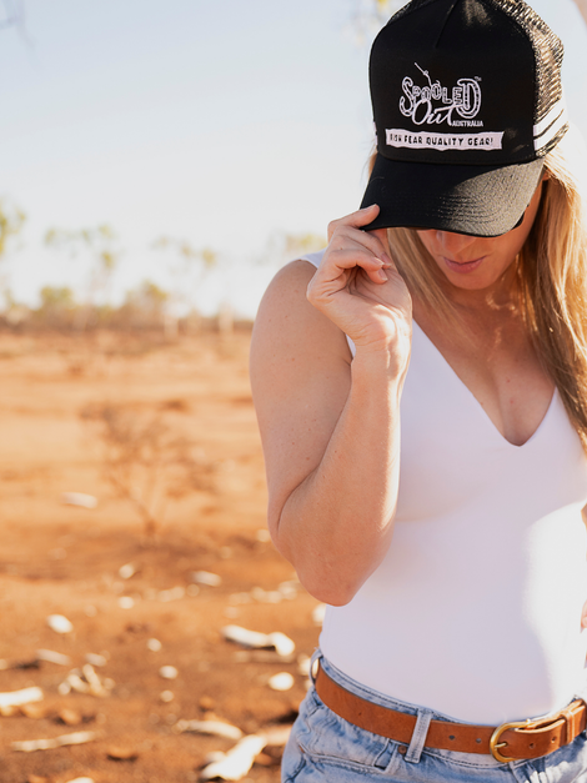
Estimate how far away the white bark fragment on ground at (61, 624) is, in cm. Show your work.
Edges: (47, 623), (71, 623)
True size ≈ 13.7 cm
Apparent size = 71 - 47 = 24 px
Focal length ≈ 780 px
Distance = focal length * true size / apparent size = 780 * 13.7 / 24 = 445.2 cm
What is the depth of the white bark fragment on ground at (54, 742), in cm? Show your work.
Edges: (12, 748), (97, 735)
True size ≈ 34.0 cm
Apparent size = sqrt((97 - 12)^2 + (748 - 735)^2) = 86 px
Distance = focal length * true size / apparent size = 780 * 34.0 / 86 = 308.4 cm
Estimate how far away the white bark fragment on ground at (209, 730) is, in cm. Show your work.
Edges: (175, 724), (243, 735)
True size ≈ 29.0 cm
Apparent size = sqrt((243 - 175)^2 + (735 - 724)^2) = 69 px
Distance = focal length * true size / apparent size = 780 * 29.0 / 69 = 327.8 cm
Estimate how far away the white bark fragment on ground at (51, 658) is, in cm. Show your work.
Edges: (36, 653), (70, 661)
True size ≈ 17.8 cm
Apparent size = sqrt((70 - 36)^2 + (661 - 653)^2) = 35 px
Distance = focal length * true size / apparent size = 780 * 17.8 / 35 = 396.7 cm
